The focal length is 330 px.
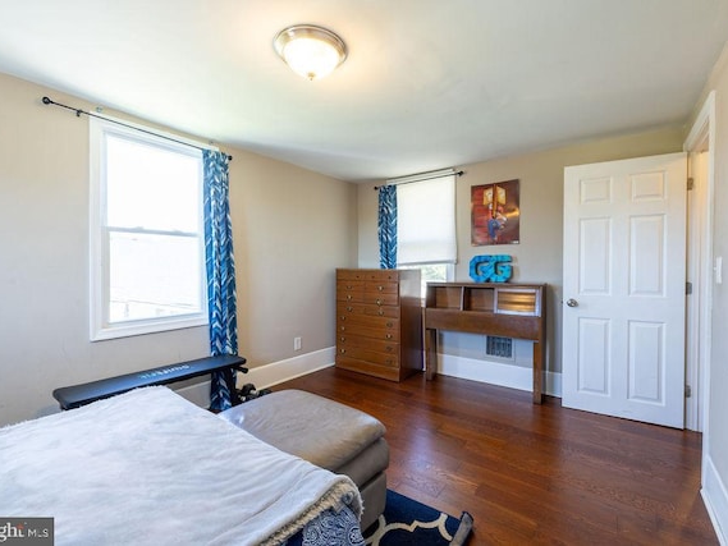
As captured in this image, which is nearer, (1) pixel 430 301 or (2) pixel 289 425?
(2) pixel 289 425

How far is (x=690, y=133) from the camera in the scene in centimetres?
229

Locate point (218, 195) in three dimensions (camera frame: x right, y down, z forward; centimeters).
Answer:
(-128, -69, 299)

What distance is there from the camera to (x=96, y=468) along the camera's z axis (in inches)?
40.7

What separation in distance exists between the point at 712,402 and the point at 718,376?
0.60 ft

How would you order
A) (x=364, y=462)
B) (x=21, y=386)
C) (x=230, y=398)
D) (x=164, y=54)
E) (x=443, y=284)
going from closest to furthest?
(x=364, y=462) → (x=164, y=54) → (x=21, y=386) → (x=230, y=398) → (x=443, y=284)

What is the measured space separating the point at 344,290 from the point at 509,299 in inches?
73.6

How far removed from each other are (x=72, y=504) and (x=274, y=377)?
106 inches

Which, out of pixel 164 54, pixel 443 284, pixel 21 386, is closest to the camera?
pixel 164 54

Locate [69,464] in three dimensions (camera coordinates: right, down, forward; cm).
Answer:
(-91, 59, 106)

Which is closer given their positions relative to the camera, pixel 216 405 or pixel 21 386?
pixel 21 386

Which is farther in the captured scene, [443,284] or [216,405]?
[443,284]

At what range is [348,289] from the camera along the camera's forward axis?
13.2 feet

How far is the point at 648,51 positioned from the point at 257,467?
8.48 feet

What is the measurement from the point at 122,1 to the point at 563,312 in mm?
3464

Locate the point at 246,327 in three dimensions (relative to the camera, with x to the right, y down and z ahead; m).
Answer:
(-1.15, 0.54, 3.30)

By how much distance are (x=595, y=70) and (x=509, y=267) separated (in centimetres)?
184

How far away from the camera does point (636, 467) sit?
6.45 feet

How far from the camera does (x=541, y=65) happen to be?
71.2 inches

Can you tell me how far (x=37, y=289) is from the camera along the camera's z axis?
2.16 m

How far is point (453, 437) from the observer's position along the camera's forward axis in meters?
2.36

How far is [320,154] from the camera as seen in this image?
3.35 metres

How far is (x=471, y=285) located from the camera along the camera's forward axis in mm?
3333
